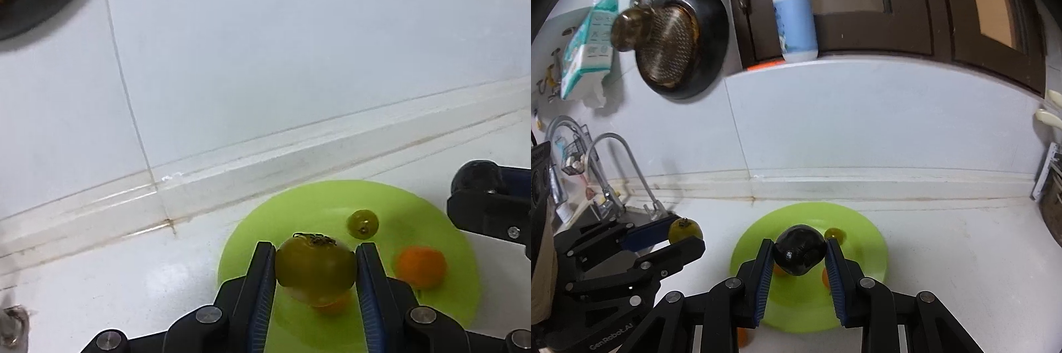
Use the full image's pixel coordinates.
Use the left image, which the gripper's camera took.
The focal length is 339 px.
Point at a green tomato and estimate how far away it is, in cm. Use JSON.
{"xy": [317, 272], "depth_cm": 10.6}
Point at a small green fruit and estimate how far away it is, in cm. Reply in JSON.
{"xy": [362, 223], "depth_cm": 29.8}
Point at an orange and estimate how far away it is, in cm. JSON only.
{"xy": [422, 267], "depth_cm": 24.4}
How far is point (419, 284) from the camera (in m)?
0.244
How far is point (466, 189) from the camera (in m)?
0.147
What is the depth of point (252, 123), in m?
0.340
